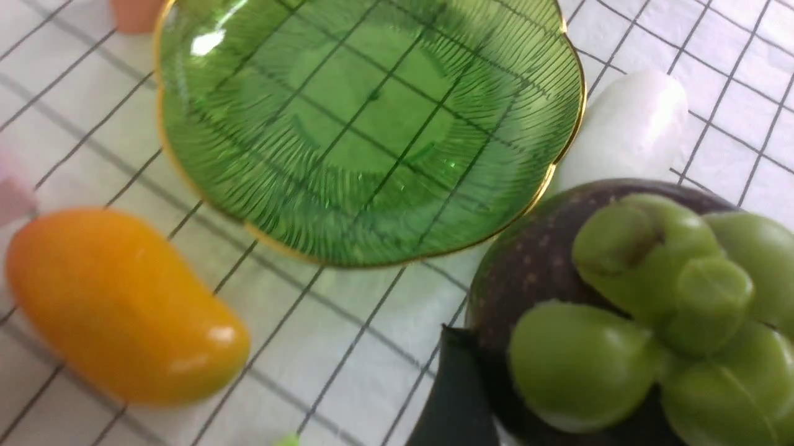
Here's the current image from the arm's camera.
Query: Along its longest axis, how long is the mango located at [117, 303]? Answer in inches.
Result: ~4.9 inches.
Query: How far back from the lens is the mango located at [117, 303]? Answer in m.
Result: ~0.261 meters.
